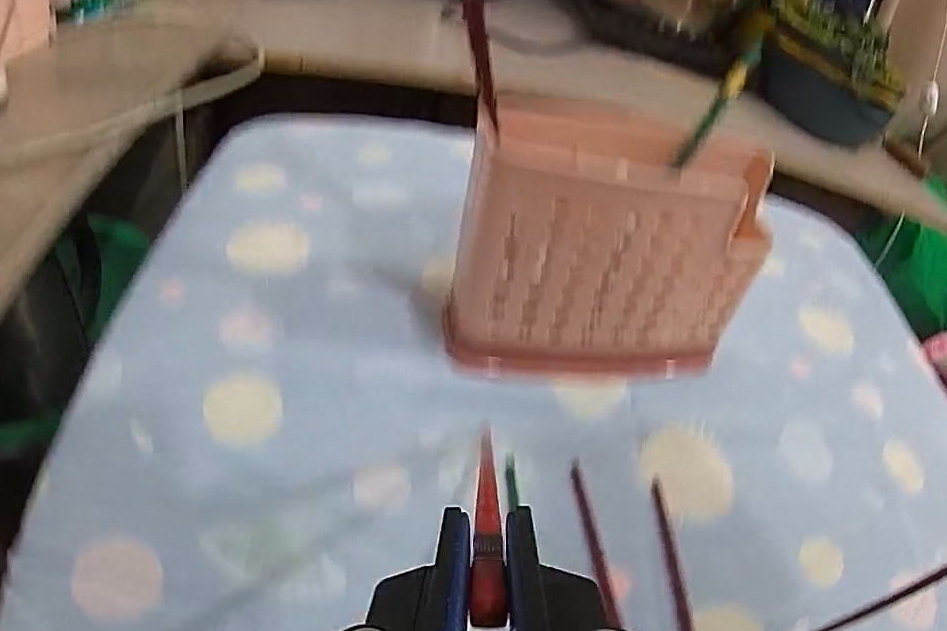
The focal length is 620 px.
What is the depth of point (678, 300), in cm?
35.3
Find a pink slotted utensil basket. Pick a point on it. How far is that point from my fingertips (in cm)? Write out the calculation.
Where the fingertips would meet: at (485, 524), depth ≈ 13.1 cm
Pink slotted utensil basket: at (598, 258), depth ≈ 31.9 cm
Forward = object depth − fingertip depth = 31.9 − 13.1 = 18.8 cm
Right of the fingertips ≈ 5.9 cm
Down from the fingertips ≈ -9.1 cm
Straight-line distance = √(forward² + right² + down²) = √(18.8² + 5.9² + (-9.1)²) = 21.7 cm
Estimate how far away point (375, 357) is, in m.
0.36
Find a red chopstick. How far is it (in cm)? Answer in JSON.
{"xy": [660, 507], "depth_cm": 33.0}
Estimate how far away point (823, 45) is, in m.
0.66
